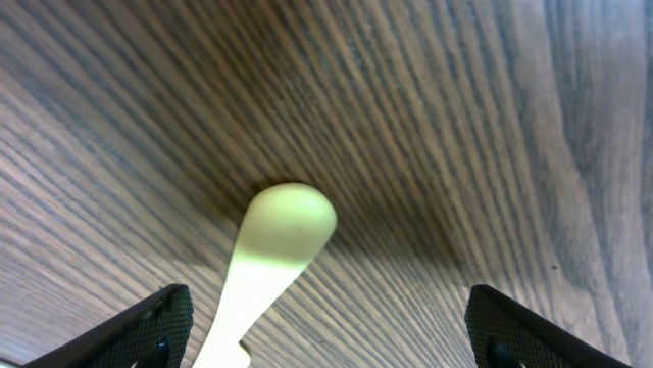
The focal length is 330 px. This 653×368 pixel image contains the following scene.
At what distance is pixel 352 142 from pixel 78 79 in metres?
0.060

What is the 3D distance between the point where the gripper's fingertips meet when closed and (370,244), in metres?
0.022

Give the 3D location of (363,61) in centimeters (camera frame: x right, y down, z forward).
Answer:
(0.8, -2.3, 6.3)

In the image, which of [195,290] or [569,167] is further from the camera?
[195,290]

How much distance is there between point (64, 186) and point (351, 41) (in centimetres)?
8.7

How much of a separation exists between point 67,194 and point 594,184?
13.6 centimetres

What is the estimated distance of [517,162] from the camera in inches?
2.90

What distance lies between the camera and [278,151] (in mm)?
78

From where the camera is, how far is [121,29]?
0.205 ft

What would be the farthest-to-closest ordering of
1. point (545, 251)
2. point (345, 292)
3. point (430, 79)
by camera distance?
1. point (345, 292)
2. point (545, 251)
3. point (430, 79)

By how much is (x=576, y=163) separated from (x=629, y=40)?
26 mm

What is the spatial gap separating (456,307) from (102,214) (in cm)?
11.6

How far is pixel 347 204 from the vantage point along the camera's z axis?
0.282ft

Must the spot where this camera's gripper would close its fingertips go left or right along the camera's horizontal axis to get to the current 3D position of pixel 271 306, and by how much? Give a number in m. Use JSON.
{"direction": "left", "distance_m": 0.019}

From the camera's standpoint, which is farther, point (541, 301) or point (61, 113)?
point (541, 301)

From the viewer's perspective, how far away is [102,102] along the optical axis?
0.073 metres

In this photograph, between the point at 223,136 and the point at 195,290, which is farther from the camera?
the point at 195,290

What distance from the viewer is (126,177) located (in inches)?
3.40

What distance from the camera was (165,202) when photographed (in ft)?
0.300

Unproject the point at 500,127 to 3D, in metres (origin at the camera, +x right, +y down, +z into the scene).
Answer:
(0.037, -0.012, 0.069)

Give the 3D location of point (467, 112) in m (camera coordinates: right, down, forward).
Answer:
(0.030, -0.014, 0.067)

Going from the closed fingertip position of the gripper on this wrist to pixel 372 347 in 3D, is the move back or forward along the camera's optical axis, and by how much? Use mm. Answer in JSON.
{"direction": "forward", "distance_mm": 40}

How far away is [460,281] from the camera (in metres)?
0.102

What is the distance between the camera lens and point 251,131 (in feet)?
0.244

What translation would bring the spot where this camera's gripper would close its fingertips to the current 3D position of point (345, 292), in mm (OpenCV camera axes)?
(8, 2, 17)

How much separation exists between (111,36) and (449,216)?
85 mm

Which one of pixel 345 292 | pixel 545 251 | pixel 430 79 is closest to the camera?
pixel 430 79
